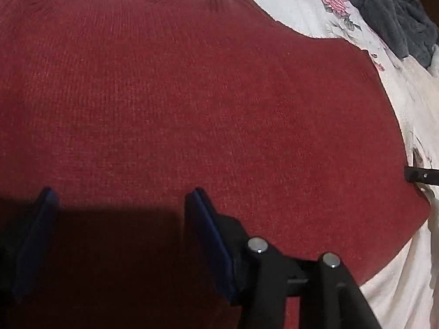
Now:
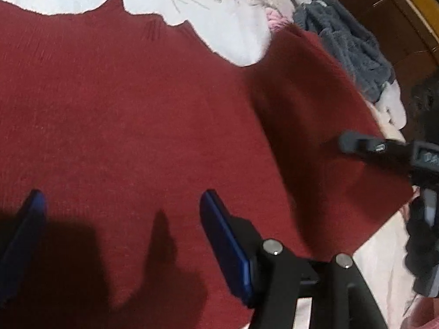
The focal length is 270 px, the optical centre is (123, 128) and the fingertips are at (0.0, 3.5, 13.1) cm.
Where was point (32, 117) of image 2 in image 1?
[113, 91]
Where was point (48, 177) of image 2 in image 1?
[140, 151]
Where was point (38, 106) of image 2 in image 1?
[117, 79]
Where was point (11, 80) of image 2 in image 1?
[83, 58]
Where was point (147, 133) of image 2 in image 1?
[231, 101]
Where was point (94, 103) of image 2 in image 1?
[176, 73]
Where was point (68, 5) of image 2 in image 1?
out of view
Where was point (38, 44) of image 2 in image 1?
[104, 22]
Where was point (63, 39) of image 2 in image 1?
[129, 15]
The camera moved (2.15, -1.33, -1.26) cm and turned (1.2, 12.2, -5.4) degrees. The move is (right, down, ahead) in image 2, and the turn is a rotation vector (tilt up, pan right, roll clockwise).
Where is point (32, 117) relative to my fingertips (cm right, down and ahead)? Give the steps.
In image 1: (113, 91)
Lens distortion: too large to triangulate
Estimated depth: about 17.2 cm
Right of the camera: about -6.0 cm
Down from the camera: about -0.7 cm
From the fingertips = (right, down, depth) - fingertips = (-6.0, -0.7, 17.2) - (0.0, 3.5, 13.1) = (-6.0, -4.2, 4.1) cm
Would closing now pinch that exact spot? no
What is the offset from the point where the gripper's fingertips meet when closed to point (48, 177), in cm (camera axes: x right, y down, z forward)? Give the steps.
In image 1: (140, 151)
Lens distortion: too large to triangulate
Estimated depth: about 15.4 cm
Right of the camera: about -4.5 cm
Down from the camera: about 2.9 cm
From the fingertips = (right, down, depth) - fingertips = (-4.5, 2.9, 15.4) - (0.0, 3.5, 13.1) = (-4.5, -0.6, 2.3) cm
Would closing now pinch that exact spot? no
